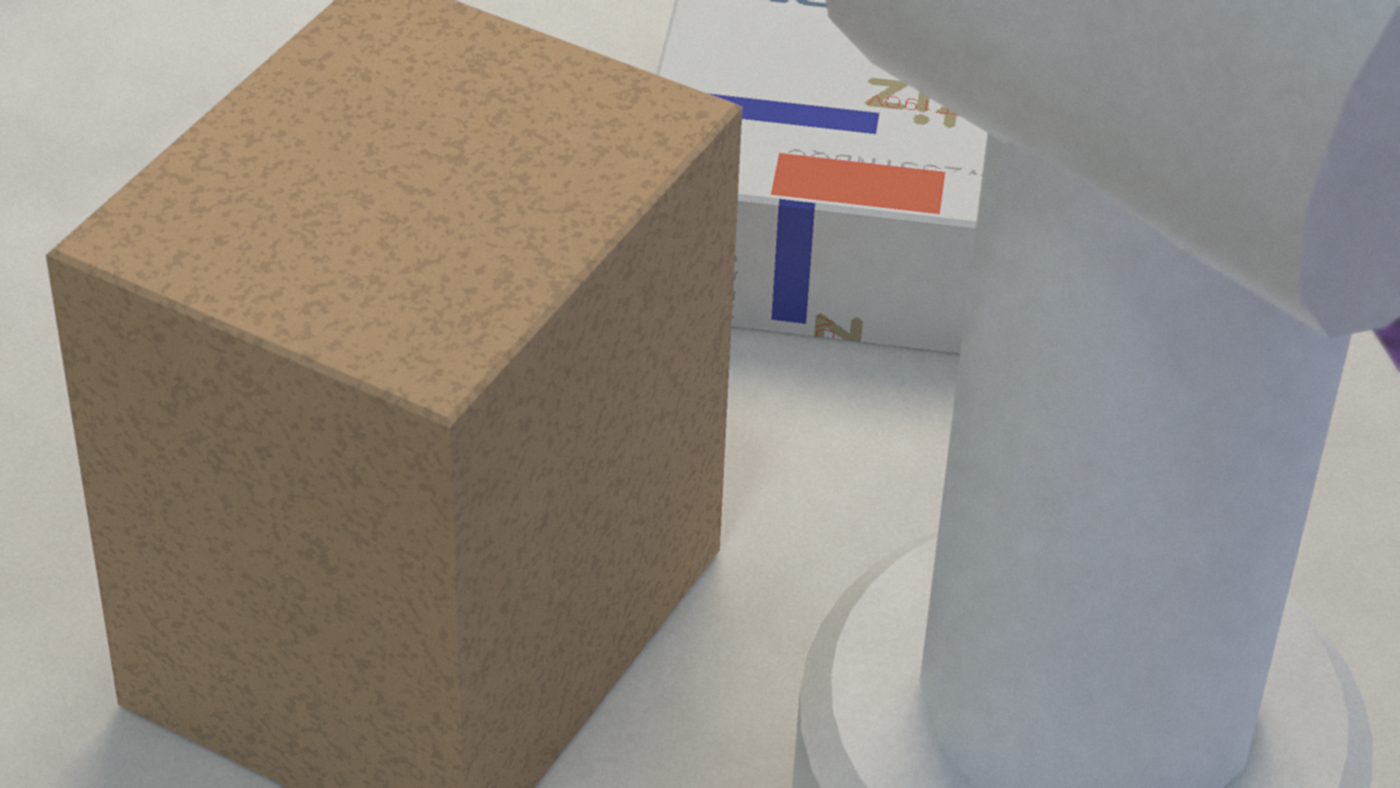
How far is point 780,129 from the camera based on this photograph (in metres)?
0.491

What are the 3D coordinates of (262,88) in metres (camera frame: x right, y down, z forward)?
(-0.059, -0.041, 0.398)

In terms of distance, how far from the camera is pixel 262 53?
1.802ft

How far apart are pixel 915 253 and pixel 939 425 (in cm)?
2.8

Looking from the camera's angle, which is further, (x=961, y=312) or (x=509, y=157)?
(x=961, y=312)

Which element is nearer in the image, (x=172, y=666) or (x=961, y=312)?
(x=172, y=666)

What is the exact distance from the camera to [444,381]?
0.357 m

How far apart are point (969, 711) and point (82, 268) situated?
12.6 cm

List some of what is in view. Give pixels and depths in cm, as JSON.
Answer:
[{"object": "box", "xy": [405, 396], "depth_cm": 35.5}]

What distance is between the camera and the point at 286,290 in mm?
368

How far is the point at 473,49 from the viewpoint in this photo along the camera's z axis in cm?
40.6

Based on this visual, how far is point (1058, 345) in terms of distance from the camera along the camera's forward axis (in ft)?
1.076

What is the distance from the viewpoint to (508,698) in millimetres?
402

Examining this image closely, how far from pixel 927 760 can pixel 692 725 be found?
0.058m

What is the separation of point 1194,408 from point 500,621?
0.348 feet

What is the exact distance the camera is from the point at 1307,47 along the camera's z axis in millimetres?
276

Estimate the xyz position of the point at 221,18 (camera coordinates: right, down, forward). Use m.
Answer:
(-0.090, -0.071, 0.557)

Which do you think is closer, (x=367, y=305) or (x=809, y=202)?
(x=367, y=305)
